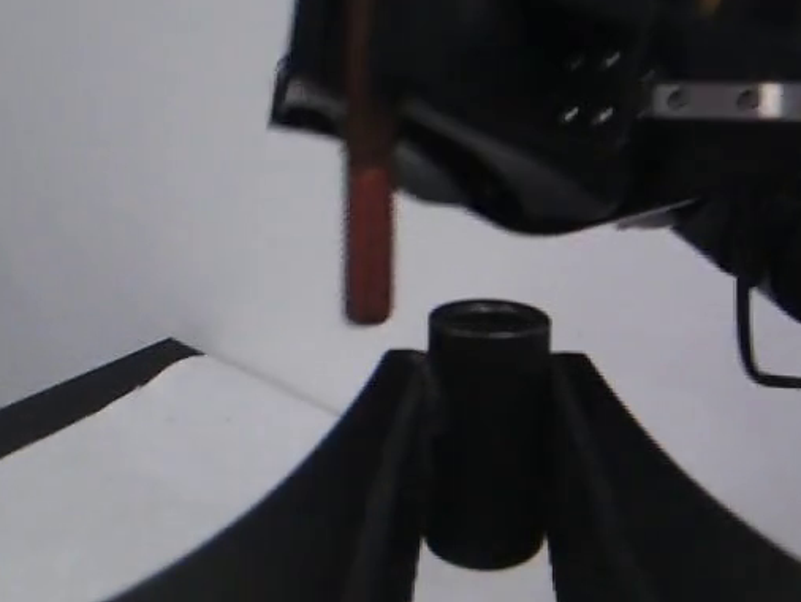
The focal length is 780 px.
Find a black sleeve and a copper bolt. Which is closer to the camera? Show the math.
Black sleeve: pixel (486, 439), depth ≈ 10.2 cm
Copper bolt: pixel (369, 113), depth ≈ 12.6 cm
Depths: 10.2 < 12.6
Closer to the camera: black sleeve
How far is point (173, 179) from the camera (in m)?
0.817
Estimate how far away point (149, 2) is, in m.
0.774
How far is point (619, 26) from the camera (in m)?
0.163
